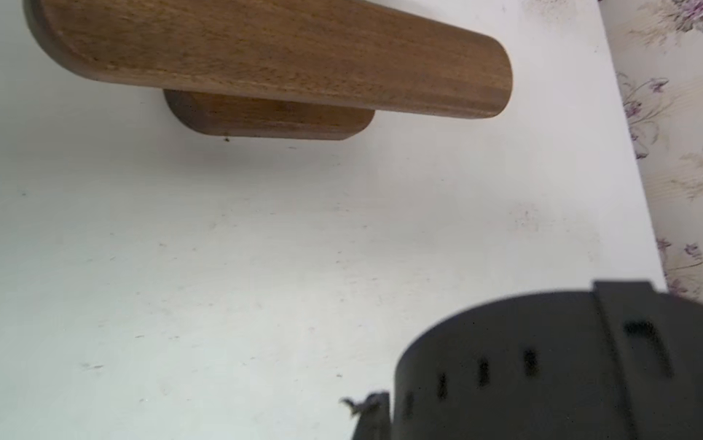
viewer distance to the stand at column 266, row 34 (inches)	8
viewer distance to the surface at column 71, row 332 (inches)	9
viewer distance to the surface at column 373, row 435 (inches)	3
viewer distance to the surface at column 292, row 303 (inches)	11
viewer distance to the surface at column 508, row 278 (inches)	16
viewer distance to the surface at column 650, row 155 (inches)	26
